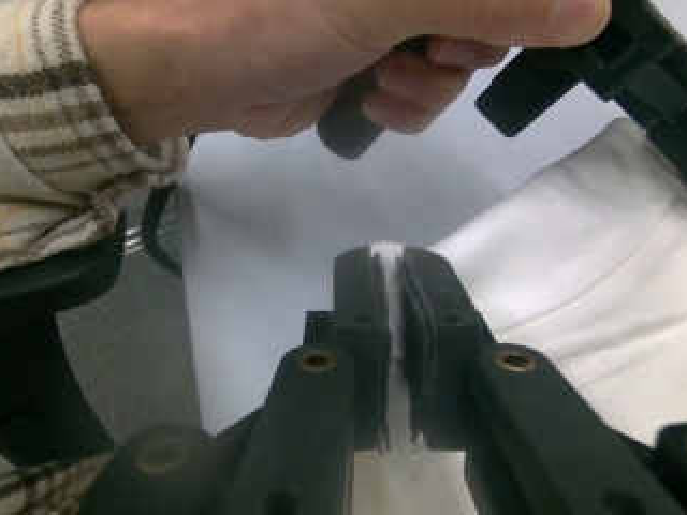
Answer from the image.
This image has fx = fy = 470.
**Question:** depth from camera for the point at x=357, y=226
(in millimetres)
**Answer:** 244 mm

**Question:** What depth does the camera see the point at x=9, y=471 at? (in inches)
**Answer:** 12.9 in

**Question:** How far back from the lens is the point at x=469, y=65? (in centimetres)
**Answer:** 15.5 cm

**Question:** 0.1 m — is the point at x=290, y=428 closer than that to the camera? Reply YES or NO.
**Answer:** YES

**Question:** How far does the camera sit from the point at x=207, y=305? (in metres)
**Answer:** 0.225 m

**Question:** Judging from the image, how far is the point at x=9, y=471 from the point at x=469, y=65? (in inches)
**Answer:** 15.4 in

